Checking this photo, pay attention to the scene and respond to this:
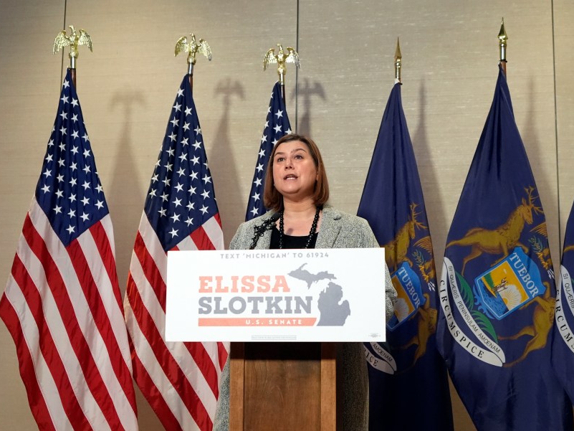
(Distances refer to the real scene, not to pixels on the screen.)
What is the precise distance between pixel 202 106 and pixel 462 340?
1.99m

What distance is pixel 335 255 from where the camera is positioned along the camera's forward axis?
1.78m

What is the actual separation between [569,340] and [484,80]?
1.54 meters

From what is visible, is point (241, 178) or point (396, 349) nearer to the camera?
point (396, 349)

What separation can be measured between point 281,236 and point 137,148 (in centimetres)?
191

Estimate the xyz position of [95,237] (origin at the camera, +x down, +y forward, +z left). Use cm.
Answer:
(11, 346, 96)

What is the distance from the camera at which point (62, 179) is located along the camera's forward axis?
3.54 m

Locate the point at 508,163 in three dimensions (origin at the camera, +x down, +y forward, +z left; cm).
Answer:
(-25, 324, -105)

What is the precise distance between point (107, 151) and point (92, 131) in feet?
0.54

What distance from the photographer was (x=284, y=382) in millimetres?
1873

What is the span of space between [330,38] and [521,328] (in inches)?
76.4

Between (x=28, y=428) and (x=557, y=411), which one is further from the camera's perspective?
(x=28, y=428)

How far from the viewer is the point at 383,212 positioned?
11.0 ft

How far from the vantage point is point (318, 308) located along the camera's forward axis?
1754mm

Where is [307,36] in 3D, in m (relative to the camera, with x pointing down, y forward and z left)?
(-1.04, 3.99, -0.12)

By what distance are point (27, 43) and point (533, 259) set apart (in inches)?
126

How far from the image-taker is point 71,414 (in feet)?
10.6

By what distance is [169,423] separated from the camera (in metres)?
3.32

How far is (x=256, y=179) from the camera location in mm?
3538

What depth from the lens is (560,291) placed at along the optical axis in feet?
9.95
